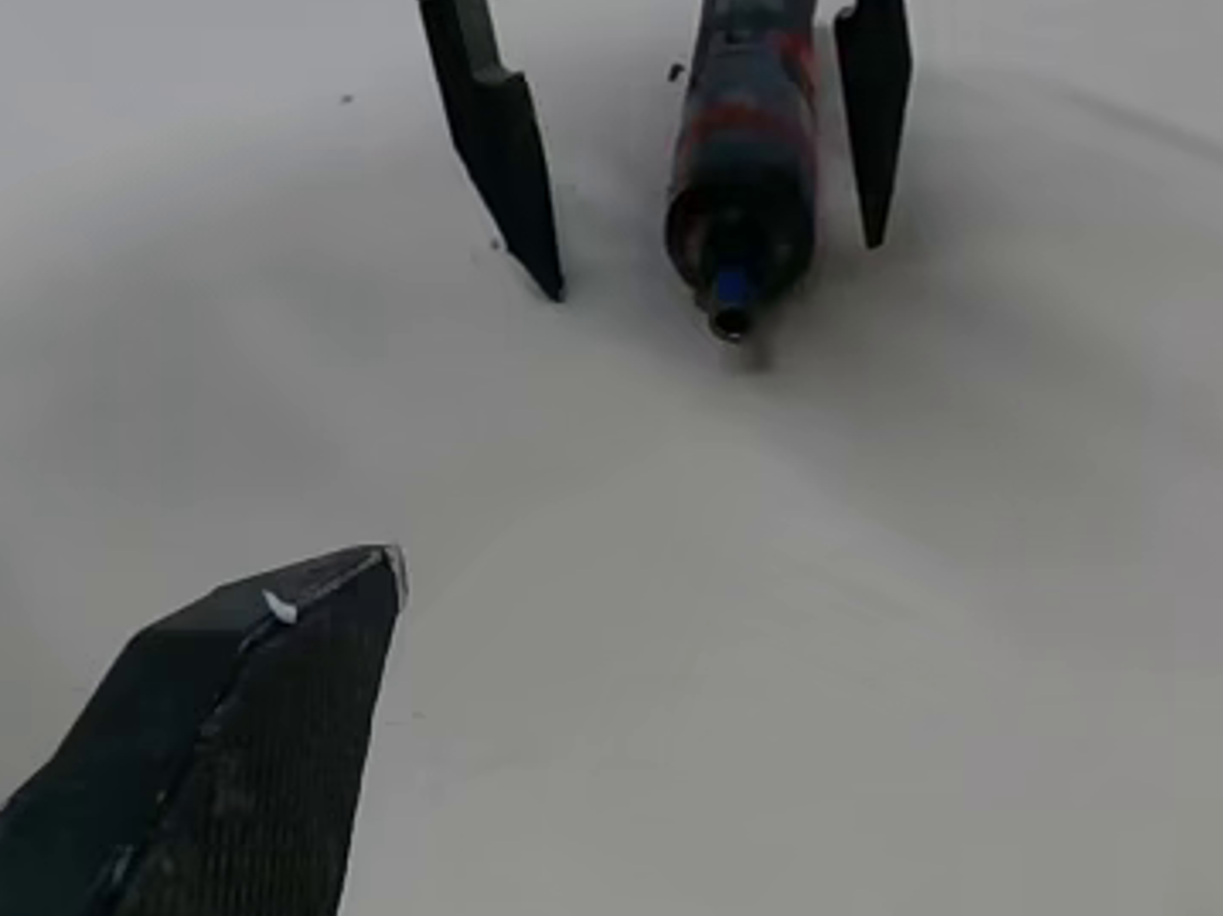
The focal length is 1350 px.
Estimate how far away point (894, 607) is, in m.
0.23
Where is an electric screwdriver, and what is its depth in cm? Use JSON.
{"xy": [744, 171], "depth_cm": 28.2}
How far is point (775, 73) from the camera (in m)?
0.31
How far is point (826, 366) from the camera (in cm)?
28.1
